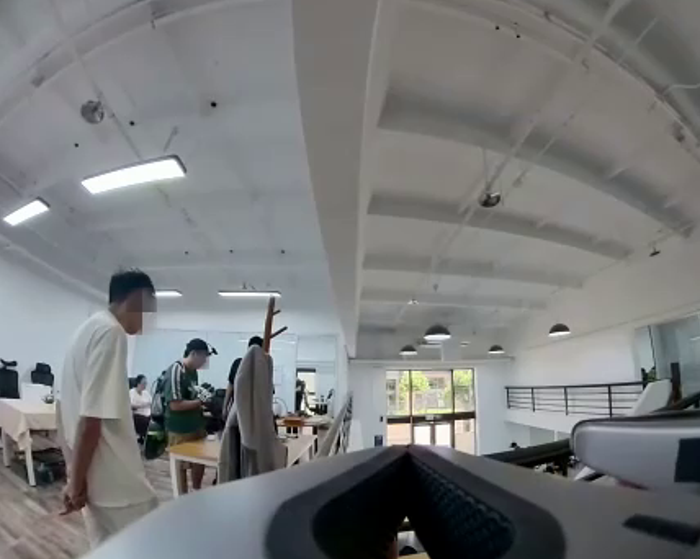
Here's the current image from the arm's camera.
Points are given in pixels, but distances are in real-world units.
est. distance the spot at pixel (228, 159) to the spot at pixel (412, 228) ... 2.72 m
the spot at pixel (573, 175) range from camera ... 2.08 m
line length the spot at pixel (483, 129) to the spot at pixel (226, 146) ... 2.64 m
distance between the spot at pixel (376, 154) and the spot at pixel (434, 116) ... 0.79 m
farther of the spot at pixel (226, 146) and the spot at pixel (434, 116) ... the spot at pixel (226, 146)
the spot at pixel (483, 129) camera distance ... 2.13 m
farther item, the spot at pixel (412, 228) vs the spot at pixel (376, 154) ... the spot at pixel (412, 228)
the spot at pixel (228, 159) range from camera ... 2.72 m
